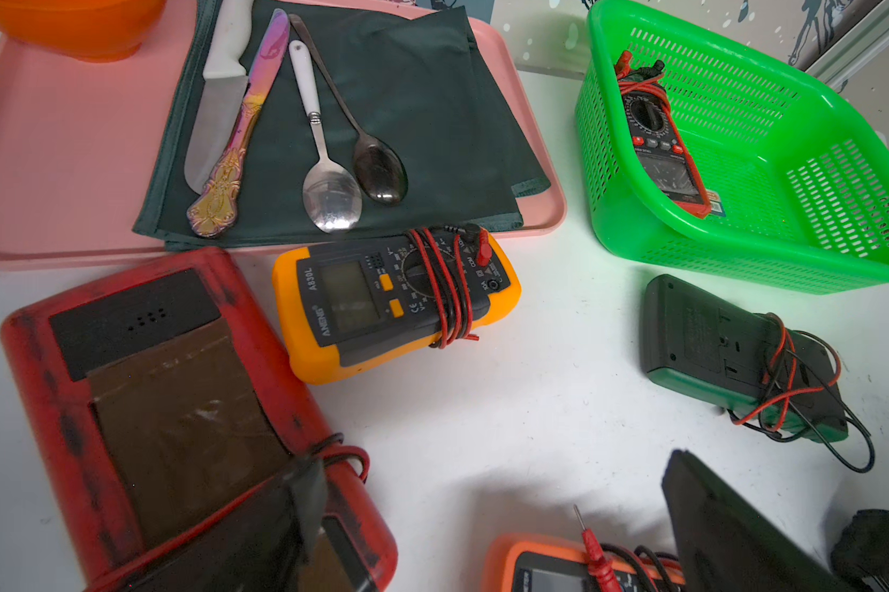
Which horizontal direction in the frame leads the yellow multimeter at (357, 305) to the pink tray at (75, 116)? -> left
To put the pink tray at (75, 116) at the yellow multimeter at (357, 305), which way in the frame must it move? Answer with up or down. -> down
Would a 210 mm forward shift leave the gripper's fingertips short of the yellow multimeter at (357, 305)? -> No
